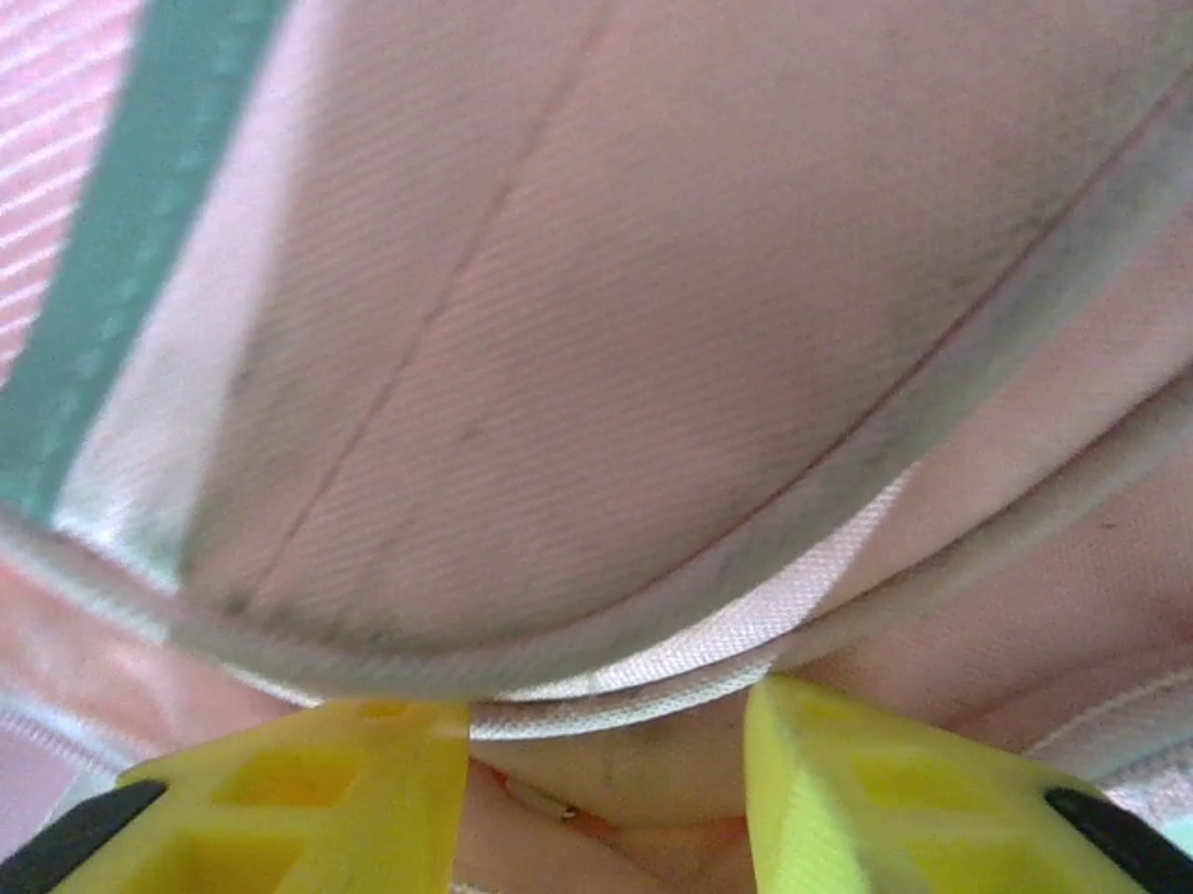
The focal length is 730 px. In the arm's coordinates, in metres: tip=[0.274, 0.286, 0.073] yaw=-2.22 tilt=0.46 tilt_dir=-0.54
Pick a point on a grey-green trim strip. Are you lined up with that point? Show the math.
Grey-green trim strip: at (200, 47)
Spot straight below the gripper: (604, 701)
Error right in the picture ≈ -0.036 m
Error up in the picture ≈ 0.071 m
Picture right, in the arm's axes = (cos(yaw), sin(yaw)) = (cos(-2.22), sin(-2.22)) = (-0.605, -0.797)
Picture up, in the arm's axes = (-sin(yaw), cos(yaw)) = (0.797, -0.605)
Move = error right × picture right + error up × picture up = -0.036 × (-0.605, -0.797) + 0.071 × (0.797, -0.605) = (0.078, -0.014) m
Target = tip + move = (0.274, 0.286) + (0.078, -0.014) = (0.352, 0.272) m
Distance to move = √(0.078² + (-0.014)²) = 0.079 m
Lined up (within 0.02 m)? 0.079 ≥ 0.02, so no
